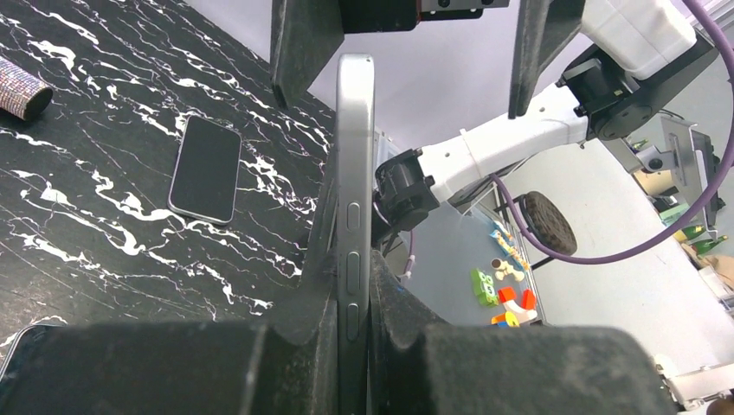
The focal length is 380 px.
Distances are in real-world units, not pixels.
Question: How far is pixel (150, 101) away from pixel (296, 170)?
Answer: Approx. 20.8 centimetres.

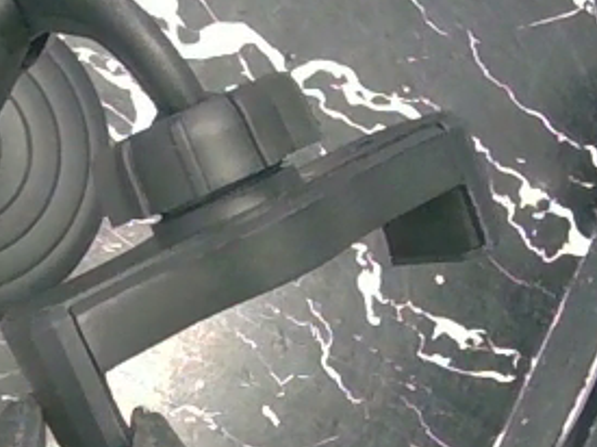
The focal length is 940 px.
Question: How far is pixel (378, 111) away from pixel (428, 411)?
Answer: Approx. 11.5 centimetres.

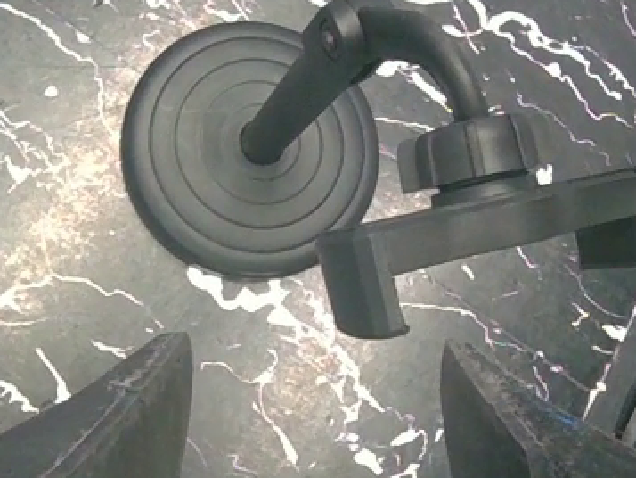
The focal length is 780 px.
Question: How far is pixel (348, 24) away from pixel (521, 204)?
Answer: Approx. 7.0 centimetres.

